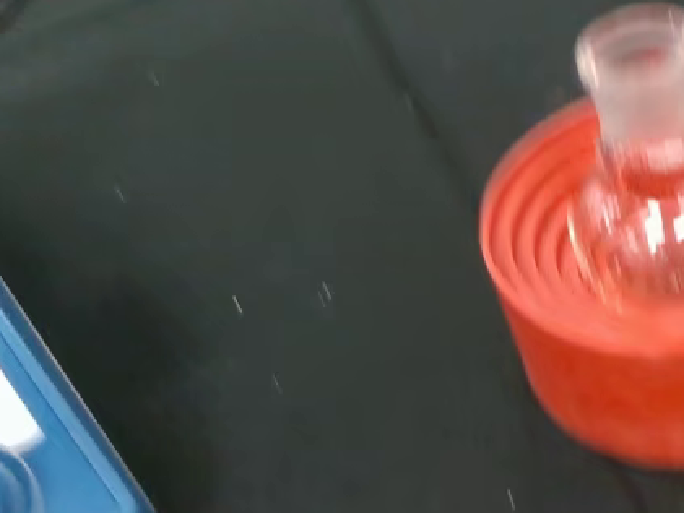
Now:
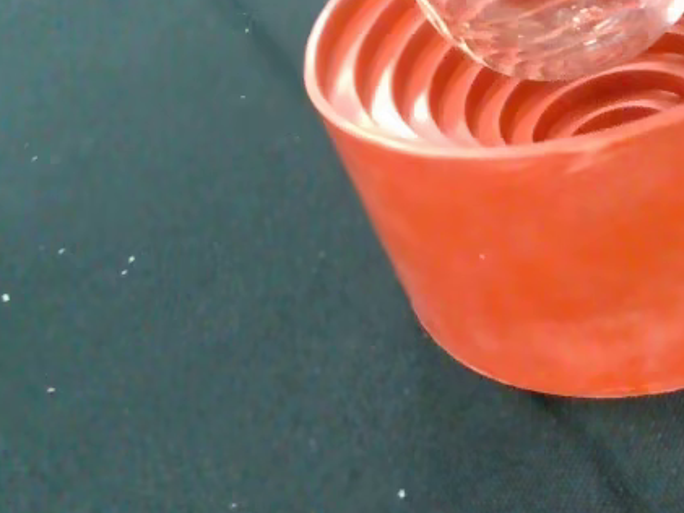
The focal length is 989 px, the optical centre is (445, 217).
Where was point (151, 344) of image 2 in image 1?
[346, 365]
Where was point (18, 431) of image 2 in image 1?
[259, 412]
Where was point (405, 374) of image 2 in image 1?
[518, 421]
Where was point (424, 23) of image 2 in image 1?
[557, 192]
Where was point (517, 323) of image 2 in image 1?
[597, 417]
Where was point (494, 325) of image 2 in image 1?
[582, 413]
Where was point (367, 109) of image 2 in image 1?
[517, 263]
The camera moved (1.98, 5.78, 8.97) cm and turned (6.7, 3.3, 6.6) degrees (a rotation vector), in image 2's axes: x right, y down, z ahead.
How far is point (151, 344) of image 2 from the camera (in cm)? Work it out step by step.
Same point in image 1: (346, 365)
Lens distortion: small
With the camera's turn undone = (346, 365) rotated by (-6.7, -3.3, -6.6) degrees = (310, 501)
Parallax in x = 310 - 151 = 159 px
Pixels from centre = 310 - 445 = -135 px
Depth = (focal length · move right - pixels from centre · move ahead) / parallax = (989 · 1.98 - (-135) · 8.97) / 159 = (1958.22 - (-1210.95)) / 159 = 3169.17 / 159 = 19.9 cm
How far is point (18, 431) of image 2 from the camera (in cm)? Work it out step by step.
Same point in image 1: (259, 412)
Lens distortion: small
With the camera's turn undone = (259, 412) rotated by (-6.7, -3.3, -6.6) degrees = (224, 563)
Parallax in x = 224 - 18 = 206 px
Pixels from centre = 224 - 445 = -221 px
Depth = (focal length · move right - pixels from centre · move ahead) / parallax = (989 · 1.98 - (-221) · 8.97) / 206 = (1958.22 - (-1982.37)) / 206 = 3940.59 / 206 = 19.1 cm
